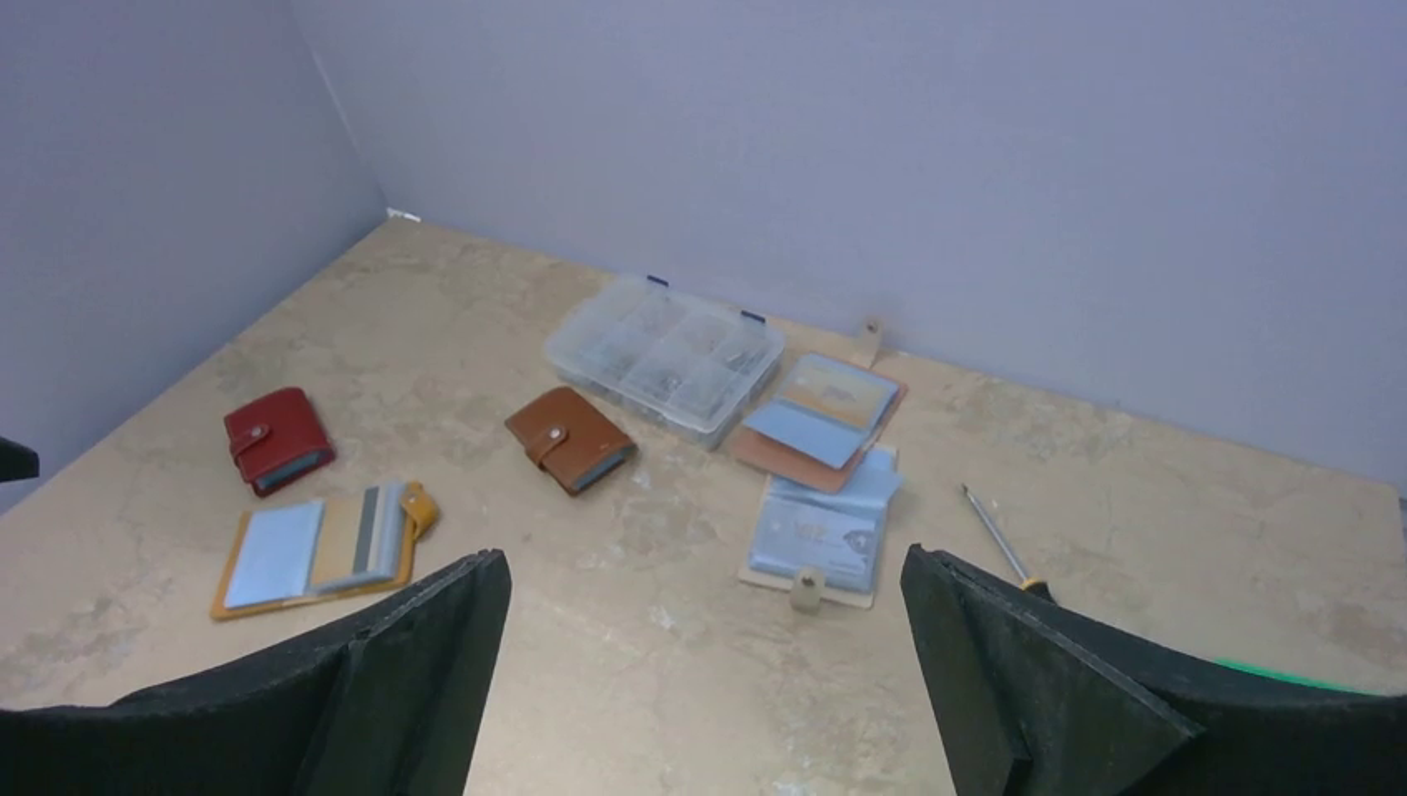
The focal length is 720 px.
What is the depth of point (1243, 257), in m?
0.513
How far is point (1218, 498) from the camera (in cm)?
58.2
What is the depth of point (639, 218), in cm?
76.7
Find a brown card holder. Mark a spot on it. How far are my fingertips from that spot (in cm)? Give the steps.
Where the fingertips would meet: at (704, 584), depth ~ 14.6 cm
Brown card holder: at (578, 446), depth ~ 63.7 cm
Ahead = object depth - fingertip depth = 63.7 - 14.6 = 49.1 cm
Right of the fingertips ~ -11.9 cm
Down from the fingertips ~ 0.0 cm
Total distance = sqrt(ahead**2 + right**2 + down**2) = sqrt(49.1**2 + (-11.9)**2 + 0.0**2) = 50.5 cm
